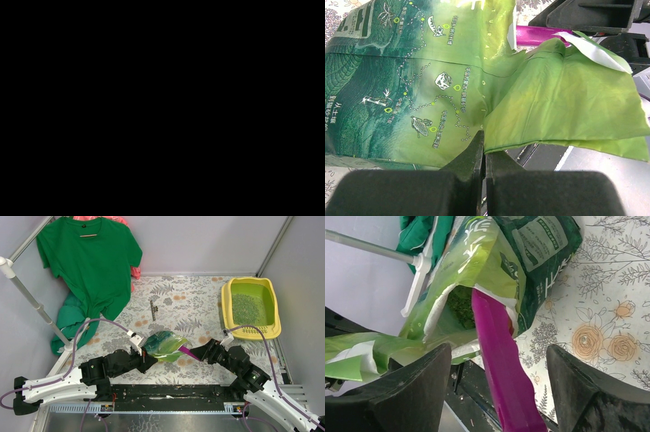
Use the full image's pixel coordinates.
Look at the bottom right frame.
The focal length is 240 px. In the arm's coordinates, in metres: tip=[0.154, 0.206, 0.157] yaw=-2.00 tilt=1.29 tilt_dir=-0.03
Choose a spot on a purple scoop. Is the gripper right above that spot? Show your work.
Purple scoop: at (493, 323)
Going straight down, the gripper lands at: (502, 350)
Gap right in the picture ≈ -0.012 m
Gap up in the picture ≈ 0.020 m
Picture right, in the arm's axes = (cos(yaw), sin(yaw)) = (cos(-2.00), sin(-2.00)) = (-0.416, -0.909)
Picture up, in the arm's axes = (-sin(yaw), cos(yaw)) = (0.909, -0.416)
Move = gap right × picture right + gap up × picture up = -0.012 × (-0.416, -0.909) + 0.020 × (0.909, -0.416) = (0.023, 0.003) m
Target = tip + move = (0.154, 0.206) + (0.023, 0.003) = (0.177, 0.209) m
Length of the move = √(0.023² + 0.003²) = 0.023 m
Lined up (within 0.02 m)? 0.023 ≥ 0.02, so no
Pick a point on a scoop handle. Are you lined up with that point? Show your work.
Scoop handle: at (507, 395)
Going straight down, the gripper lands at: (502, 350)
Gap right in the picture ≈ 0.013 m
Gap up in the picture ≈ -0.026 m
Picture right, in the arm's axes = (cos(yaw), sin(yaw)) = (cos(-2.00), sin(-2.00)) = (-0.416, -0.909)
Picture up, in the arm's axes = (-sin(yaw), cos(yaw)) = (0.909, -0.416)
Move = gap right × picture right + gap up × picture up = 0.013 × (-0.416, -0.909) + (-0.026) × (0.909, -0.416) = (-0.029, -0.001) m
Target = tip + move = (0.154, 0.206) + (-0.029, -0.001) = (0.125, 0.205) m
Length of the move = √((-0.029)² + (-0.001)²) = 0.029 m
Lined up (within 0.02 m)? 0.029 ≥ 0.02, so no
